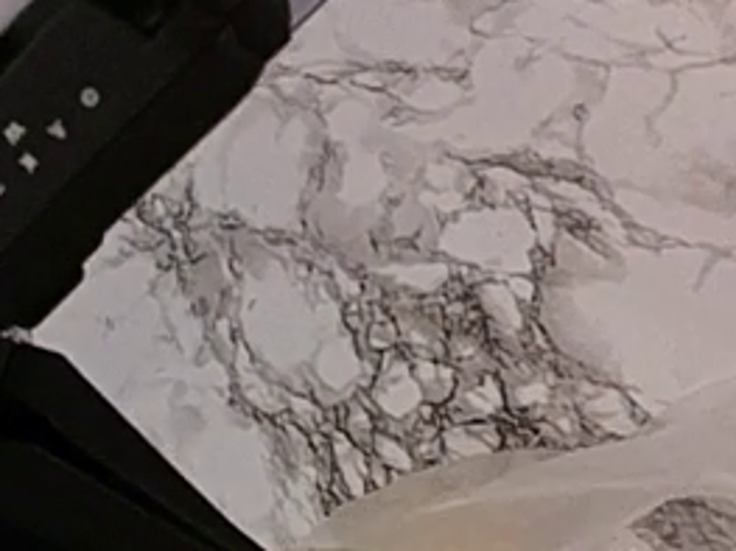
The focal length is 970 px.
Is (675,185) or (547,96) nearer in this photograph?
(675,185)

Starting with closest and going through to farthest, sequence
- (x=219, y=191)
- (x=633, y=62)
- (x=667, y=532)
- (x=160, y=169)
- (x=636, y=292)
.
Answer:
(x=160, y=169)
(x=667, y=532)
(x=636, y=292)
(x=633, y=62)
(x=219, y=191)

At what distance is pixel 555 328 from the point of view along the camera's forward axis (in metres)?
0.458

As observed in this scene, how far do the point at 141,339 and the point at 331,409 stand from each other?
153 millimetres

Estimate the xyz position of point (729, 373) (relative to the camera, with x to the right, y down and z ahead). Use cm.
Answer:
(16.0, 4.0, 40.6)

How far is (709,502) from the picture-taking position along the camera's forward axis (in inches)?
14.41

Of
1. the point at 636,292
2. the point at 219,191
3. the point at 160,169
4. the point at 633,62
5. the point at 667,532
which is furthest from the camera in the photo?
the point at 219,191

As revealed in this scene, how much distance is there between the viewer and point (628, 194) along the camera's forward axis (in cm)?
48.6

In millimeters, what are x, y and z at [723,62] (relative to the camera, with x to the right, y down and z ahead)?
(199, -120, 510)

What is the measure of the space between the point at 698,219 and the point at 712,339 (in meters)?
0.069

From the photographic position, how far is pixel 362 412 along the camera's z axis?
476 millimetres

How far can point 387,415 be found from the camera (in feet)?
1.543

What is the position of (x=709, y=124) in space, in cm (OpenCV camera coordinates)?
(18.1, -8.2, 48.8)

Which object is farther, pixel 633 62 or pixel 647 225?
pixel 633 62

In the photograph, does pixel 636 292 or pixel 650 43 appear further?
pixel 650 43

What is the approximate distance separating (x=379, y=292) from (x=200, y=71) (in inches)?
16.60

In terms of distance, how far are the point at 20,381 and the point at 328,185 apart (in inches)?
17.43

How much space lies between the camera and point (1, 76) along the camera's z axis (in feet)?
0.317

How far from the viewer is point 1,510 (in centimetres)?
12.6

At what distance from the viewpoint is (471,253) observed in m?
0.507

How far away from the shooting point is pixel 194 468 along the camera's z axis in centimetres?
50.1

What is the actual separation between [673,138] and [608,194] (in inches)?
1.89

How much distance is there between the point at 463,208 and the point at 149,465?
391mm
